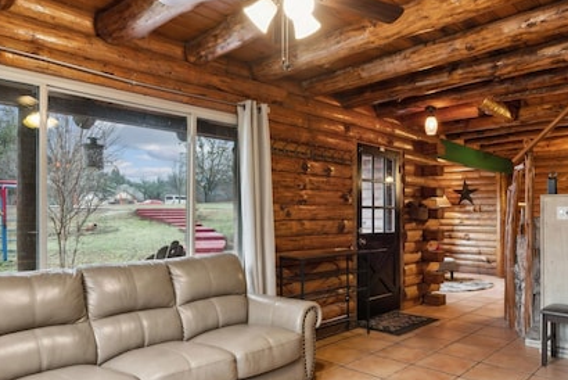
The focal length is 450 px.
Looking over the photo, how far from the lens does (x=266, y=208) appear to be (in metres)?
4.17

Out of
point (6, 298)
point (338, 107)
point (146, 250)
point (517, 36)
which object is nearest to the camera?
point (6, 298)

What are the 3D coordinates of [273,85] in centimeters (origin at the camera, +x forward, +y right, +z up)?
(463, -9, 104)

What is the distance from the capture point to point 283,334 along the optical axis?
308cm

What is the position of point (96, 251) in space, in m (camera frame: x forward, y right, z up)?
(3.49, -1.37, -0.47)

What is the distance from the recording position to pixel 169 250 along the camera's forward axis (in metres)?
3.92

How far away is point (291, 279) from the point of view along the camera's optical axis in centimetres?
457

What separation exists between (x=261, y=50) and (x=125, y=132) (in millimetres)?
1353

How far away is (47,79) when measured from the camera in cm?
331

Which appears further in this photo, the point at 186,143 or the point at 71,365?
the point at 186,143

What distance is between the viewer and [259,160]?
13.9 feet

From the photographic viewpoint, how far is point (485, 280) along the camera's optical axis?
335 inches

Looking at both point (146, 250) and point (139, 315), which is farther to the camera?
point (146, 250)

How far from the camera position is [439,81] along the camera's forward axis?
4.28 meters

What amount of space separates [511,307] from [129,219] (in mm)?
4127

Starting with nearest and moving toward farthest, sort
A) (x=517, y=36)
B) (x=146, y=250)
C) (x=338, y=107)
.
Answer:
1. (x=517, y=36)
2. (x=146, y=250)
3. (x=338, y=107)

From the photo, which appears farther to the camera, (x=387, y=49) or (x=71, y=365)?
(x=387, y=49)

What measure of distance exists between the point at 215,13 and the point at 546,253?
138 inches

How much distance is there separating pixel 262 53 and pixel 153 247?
6.43 ft

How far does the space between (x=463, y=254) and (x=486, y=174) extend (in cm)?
187

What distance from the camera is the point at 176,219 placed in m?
3.97

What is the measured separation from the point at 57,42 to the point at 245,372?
8.34 ft

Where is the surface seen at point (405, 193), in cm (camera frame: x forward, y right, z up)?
(604, 168, -5)
